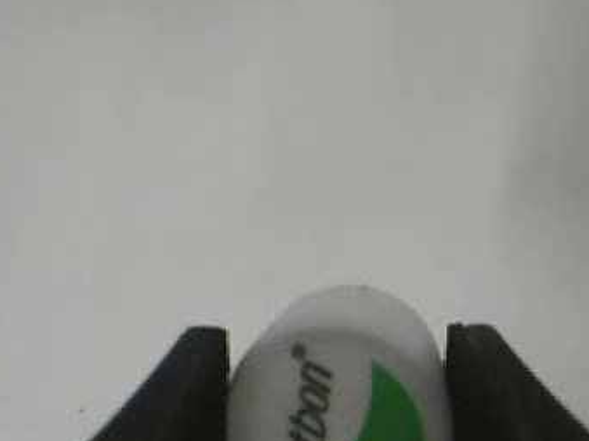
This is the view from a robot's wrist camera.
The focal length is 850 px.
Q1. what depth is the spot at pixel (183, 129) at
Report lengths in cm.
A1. Somewhere near 18.0 centimetres.

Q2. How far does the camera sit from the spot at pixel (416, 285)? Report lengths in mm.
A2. About 178 millimetres.

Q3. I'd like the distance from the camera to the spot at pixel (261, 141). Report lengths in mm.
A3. Roughly 178 millimetres.

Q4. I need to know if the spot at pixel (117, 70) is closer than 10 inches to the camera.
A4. Yes

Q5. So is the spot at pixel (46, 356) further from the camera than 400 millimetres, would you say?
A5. No

